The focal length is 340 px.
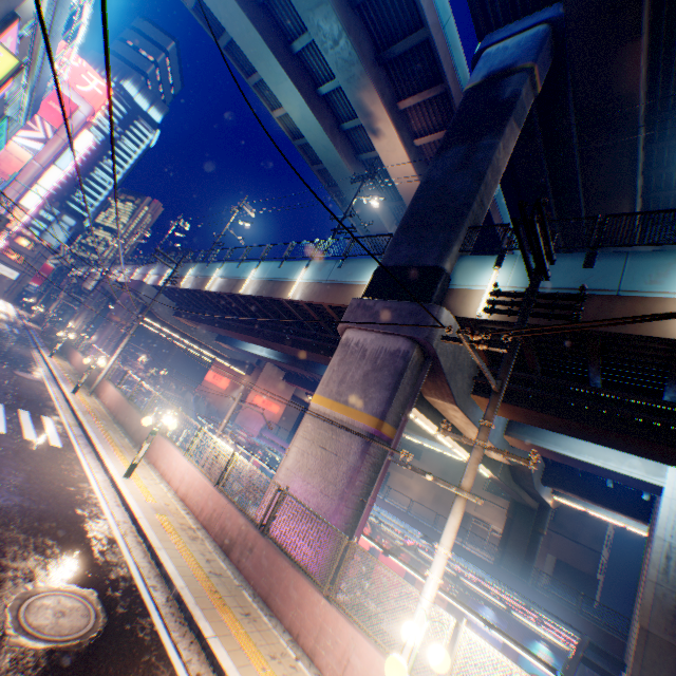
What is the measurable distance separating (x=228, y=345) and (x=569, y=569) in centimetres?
5008

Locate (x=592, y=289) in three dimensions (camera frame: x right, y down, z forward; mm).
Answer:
(6993, -1323, 9305)

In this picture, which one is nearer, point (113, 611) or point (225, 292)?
point (113, 611)

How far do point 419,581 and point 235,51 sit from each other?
41781 millimetres

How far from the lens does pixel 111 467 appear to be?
11.1 meters

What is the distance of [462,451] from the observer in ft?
60.2

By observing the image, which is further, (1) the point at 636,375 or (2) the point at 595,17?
(2) the point at 595,17

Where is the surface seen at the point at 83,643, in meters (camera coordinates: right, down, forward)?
(-3.73, 4.49, 4.96)

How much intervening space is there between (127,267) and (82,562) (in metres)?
45.1

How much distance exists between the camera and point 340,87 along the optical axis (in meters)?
22.8

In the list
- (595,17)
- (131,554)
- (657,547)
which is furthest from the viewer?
(595,17)

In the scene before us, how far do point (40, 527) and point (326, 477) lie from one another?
6.72 metres

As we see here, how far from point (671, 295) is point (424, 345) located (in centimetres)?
611

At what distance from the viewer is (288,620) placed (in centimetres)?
724

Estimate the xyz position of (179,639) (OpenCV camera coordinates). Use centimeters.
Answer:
(-276, 523, 587)

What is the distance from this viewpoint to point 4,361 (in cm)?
1856

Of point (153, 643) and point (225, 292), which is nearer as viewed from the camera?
point (153, 643)

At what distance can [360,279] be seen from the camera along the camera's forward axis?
15234 mm

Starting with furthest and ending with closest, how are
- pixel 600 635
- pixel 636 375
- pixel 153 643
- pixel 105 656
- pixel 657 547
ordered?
pixel 600 635 → pixel 657 547 → pixel 636 375 → pixel 153 643 → pixel 105 656

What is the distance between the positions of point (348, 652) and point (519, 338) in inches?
268

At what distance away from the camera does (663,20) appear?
577 inches

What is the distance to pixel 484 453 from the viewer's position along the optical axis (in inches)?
774

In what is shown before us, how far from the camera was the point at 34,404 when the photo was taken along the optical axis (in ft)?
46.5
